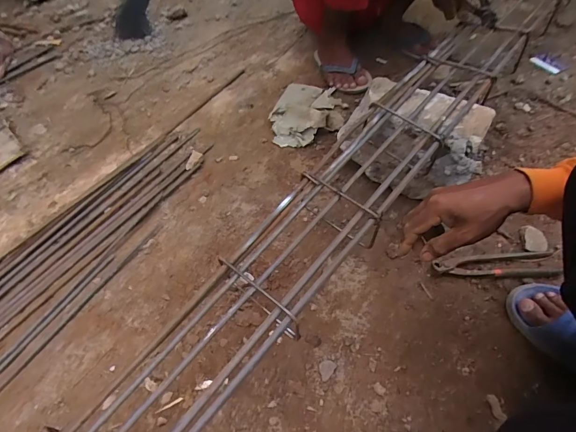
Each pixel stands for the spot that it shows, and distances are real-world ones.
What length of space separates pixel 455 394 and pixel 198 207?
1.960 feet

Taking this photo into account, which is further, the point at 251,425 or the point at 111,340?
the point at 111,340

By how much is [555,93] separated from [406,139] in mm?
568

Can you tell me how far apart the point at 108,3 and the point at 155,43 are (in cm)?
37.6

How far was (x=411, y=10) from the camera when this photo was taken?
1066mm

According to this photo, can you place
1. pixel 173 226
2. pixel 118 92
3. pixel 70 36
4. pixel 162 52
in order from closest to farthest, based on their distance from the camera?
pixel 173 226, pixel 118 92, pixel 162 52, pixel 70 36

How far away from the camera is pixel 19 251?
2.370 feet

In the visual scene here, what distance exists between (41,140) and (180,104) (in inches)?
14.74

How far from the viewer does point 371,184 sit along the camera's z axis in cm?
78.2

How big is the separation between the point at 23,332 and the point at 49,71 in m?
0.845

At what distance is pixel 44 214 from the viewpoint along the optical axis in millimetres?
798

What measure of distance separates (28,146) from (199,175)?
484 millimetres

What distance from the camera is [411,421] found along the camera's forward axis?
0.510 meters

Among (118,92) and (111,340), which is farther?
(118,92)

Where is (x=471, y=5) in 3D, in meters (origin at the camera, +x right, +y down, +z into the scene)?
(0.374, -0.429, 0.706)

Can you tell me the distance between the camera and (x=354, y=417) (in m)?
0.517

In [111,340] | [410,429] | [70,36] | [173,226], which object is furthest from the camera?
[70,36]

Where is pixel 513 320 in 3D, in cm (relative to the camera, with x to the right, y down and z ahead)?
(37.6, 17.5, 57.9)

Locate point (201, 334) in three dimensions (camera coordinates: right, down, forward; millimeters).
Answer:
(-154, 213, 618)

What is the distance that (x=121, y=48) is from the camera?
3.675 feet

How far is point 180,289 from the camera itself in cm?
66.6

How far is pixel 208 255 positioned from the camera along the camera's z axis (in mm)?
704

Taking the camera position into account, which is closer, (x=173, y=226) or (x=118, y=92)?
(x=173, y=226)
